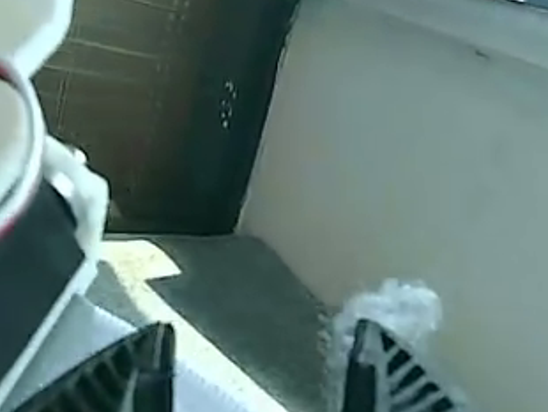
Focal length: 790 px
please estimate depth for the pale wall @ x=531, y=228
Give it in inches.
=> 20.8in
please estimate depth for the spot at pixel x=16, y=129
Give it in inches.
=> 4.2in
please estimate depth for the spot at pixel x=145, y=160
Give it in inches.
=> 28.6in
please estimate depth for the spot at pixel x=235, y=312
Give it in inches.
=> 24.5in
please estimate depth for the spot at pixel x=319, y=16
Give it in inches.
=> 27.2in
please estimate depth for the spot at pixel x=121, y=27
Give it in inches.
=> 26.4in
